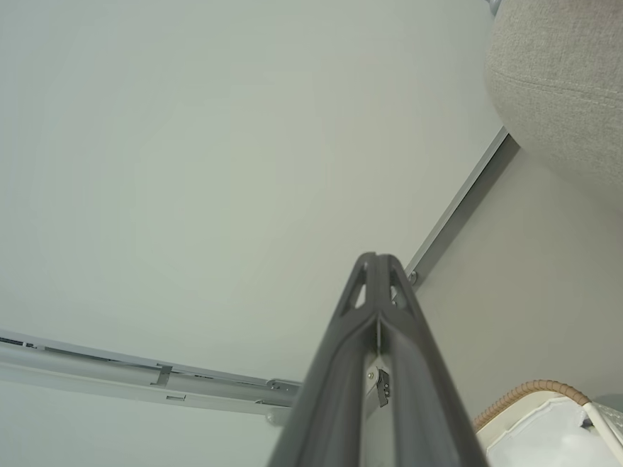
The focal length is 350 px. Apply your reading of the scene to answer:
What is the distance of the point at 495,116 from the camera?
0.604 meters

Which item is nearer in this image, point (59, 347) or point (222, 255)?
point (222, 255)

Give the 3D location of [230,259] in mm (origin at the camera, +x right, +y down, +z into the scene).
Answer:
(-158, 53, 726)

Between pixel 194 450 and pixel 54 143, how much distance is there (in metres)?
0.588

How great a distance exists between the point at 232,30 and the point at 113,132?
0.244m

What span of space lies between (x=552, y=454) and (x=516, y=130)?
0.377 m

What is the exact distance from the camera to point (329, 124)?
600 millimetres

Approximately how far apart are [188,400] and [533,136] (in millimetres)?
798

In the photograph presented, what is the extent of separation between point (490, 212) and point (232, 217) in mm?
518

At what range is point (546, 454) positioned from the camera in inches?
14.46

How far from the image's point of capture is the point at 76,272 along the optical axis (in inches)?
27.84

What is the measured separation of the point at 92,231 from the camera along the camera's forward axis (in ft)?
2.189

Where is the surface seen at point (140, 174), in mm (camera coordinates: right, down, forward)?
(-280, -98, 623)

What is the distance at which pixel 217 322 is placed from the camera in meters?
0.807

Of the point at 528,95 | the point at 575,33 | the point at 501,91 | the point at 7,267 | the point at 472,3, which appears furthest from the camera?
the point at 7,267

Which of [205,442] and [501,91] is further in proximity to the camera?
[205,442]

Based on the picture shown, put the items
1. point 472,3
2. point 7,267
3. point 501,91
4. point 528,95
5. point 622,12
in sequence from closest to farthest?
point 622,12 → point 528,95 → point 501,91 → point 472,3 → point 7,267

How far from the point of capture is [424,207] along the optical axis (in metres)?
0.694

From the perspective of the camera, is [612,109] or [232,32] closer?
[612,109]

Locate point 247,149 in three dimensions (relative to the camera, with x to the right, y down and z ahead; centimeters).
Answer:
(-10.6, -14.3, 61.5)

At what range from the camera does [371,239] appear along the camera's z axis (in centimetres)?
72.5

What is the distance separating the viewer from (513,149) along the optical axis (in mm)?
679

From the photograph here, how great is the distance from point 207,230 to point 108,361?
407 millimetres
